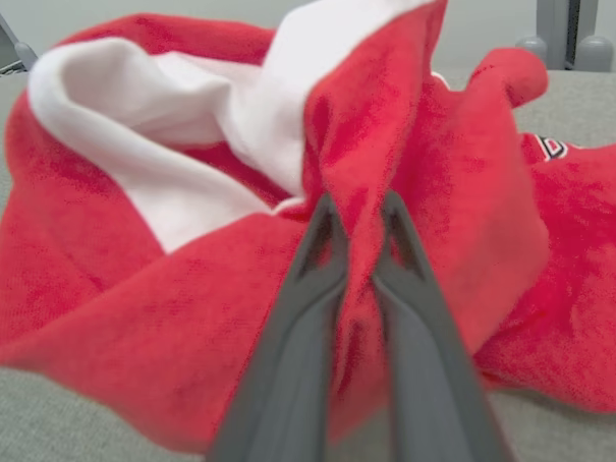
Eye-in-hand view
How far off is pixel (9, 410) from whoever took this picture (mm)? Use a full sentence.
The distance from the camera to pixel (9, 410) is 220mm.

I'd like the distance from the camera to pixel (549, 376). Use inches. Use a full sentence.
Along the camera's viewing axis, pixel (549, 376) is 6.1in out.

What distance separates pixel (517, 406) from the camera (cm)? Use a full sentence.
Measured from the camera, pixel (517, 406) is 16.0cm away.

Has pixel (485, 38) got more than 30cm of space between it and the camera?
Yes.

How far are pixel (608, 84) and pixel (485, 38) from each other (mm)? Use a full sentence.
The actual distance between pixel (608, 84) and pixel (485, 38) is close to 319mm.

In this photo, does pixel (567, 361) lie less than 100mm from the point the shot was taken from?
No.

